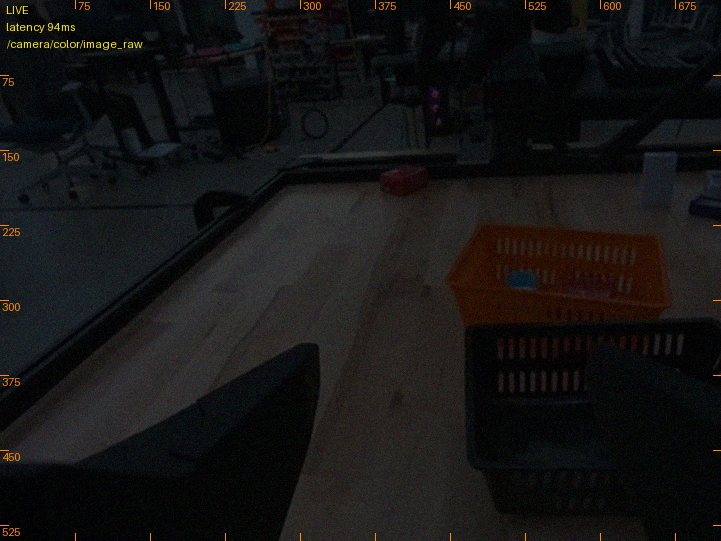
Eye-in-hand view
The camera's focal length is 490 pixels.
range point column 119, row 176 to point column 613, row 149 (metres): 4.16
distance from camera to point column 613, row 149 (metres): 0.67
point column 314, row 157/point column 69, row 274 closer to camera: point column 314, row 157
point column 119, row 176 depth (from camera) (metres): 4.10
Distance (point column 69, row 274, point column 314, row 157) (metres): 2.22
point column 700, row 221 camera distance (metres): 0.50
